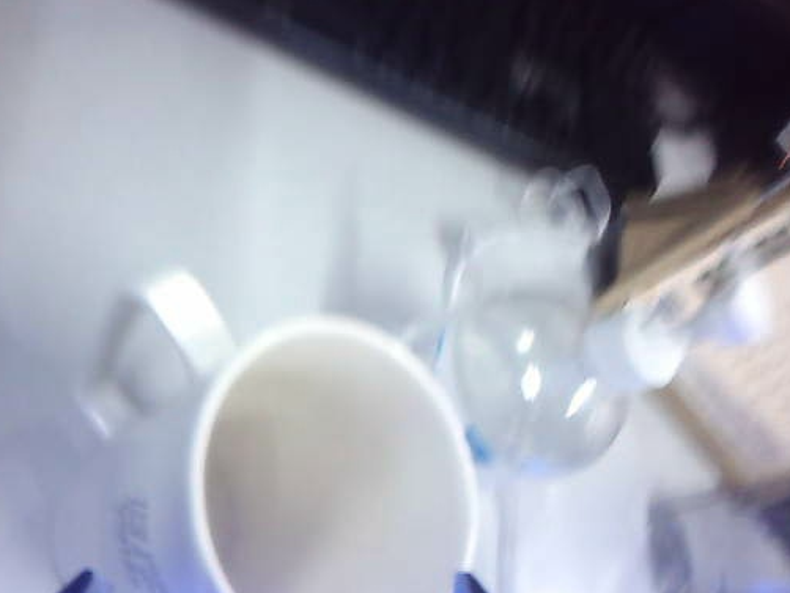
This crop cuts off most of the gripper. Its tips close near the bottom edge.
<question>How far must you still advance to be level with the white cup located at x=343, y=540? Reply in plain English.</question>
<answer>Measured along the approach axis, the fingertips are short of the white cup located at x=343, y=540 by 0.081 meters.</answer>
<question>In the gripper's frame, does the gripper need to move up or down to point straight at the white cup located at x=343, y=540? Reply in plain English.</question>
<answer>In gripper coordinates, pointing straight at the white cup located at x=343, y=540 requires the gripper to move down.</answer>
